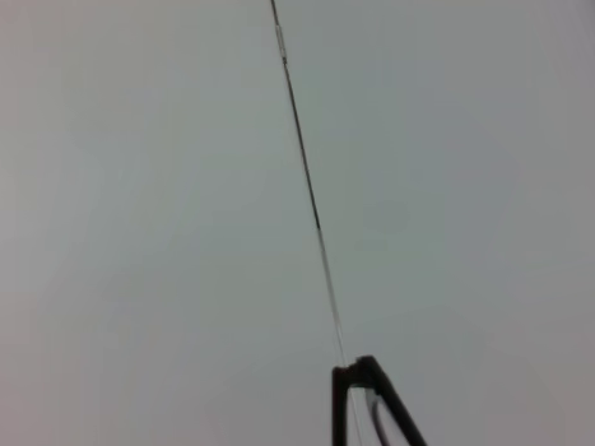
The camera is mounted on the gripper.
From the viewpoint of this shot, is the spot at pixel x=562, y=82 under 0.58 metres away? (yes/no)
No.

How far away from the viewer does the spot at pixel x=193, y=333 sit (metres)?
Around 0.832 metres.

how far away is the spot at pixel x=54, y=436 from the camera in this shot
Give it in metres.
Around 0.807 metres.

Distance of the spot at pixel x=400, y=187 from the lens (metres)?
Around 0.865 metres.

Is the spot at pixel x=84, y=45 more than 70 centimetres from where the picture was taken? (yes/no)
Yes.

